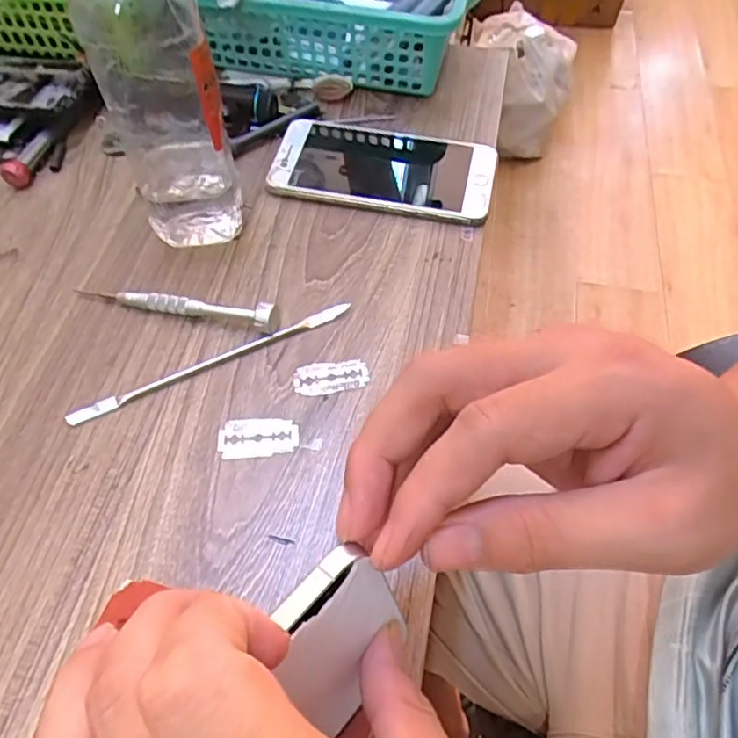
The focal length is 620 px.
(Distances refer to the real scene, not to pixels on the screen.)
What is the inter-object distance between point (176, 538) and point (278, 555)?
0.05m

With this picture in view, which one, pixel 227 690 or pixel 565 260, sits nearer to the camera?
pixel 227 690

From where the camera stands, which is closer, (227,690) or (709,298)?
(227,690)

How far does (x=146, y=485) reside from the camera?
0.32 meters

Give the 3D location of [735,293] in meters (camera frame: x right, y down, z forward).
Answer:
(0.800, -0.166, 1.342)

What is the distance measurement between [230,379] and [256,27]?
0.30 meters

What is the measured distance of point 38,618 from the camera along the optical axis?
0.926 feet

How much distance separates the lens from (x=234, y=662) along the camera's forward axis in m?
0.13

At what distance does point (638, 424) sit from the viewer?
18.1cm

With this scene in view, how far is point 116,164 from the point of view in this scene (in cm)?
44.7

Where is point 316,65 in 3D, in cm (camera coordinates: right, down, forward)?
(-4.2, -24.7, 50.0)

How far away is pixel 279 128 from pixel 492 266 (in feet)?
3.34

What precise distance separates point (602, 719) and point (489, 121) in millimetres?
445

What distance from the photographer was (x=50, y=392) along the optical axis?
348mm

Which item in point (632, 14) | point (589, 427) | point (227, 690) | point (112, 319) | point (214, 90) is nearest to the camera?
point (227, 690)

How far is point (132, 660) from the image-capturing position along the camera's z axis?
5.94 inches

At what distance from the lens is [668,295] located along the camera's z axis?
1.35 m

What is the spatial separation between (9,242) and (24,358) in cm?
10.1

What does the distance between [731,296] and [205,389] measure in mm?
1334

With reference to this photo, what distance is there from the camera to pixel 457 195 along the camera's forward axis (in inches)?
30.38

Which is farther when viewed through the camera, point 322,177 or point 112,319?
point 322,177

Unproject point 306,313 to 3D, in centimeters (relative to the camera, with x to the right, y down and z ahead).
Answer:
(-3.8, -3.4, 37.6)

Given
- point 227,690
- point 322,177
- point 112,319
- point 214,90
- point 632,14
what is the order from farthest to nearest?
point 632,14 → point 322,177 → point 112,319 → point 214,90 → point 227,690
